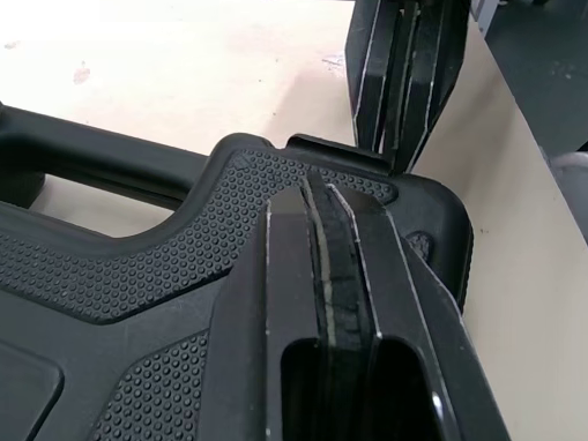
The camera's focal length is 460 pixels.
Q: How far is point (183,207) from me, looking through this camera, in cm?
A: 10.5 cm
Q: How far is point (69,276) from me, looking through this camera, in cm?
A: 9.4 cm
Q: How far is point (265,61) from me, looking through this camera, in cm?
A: 21.7 cm
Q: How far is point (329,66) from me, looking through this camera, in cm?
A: 21.3 cm
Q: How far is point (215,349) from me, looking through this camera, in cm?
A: 5.9 cm
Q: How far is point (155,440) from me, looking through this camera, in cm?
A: 7.3 cm
